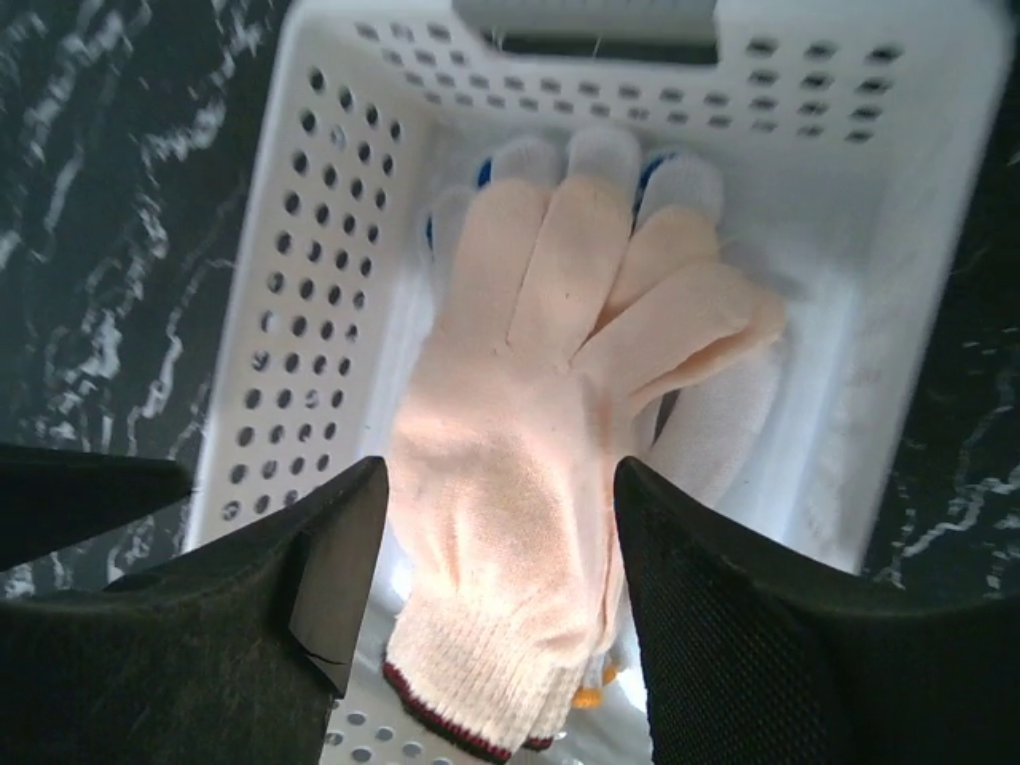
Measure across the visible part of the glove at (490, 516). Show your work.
True size ≈ 20.1 cm
Edge pixels: (398, 689), (650, 220)
Size in the image = √((650 - 398)² + (689 - 220)²) = 532 px
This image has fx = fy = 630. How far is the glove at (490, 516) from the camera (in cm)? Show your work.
Depth = focal length · true size / size in the image = 630 · 20.1 / 532 = 23.8 cm
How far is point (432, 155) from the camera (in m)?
0.283
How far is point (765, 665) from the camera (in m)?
0.062
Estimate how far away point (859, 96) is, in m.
0.183
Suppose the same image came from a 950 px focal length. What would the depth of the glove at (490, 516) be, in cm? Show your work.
Depth = focal length · true size / size in the image = 950 · 20.1 / 532 = 35.9 cm
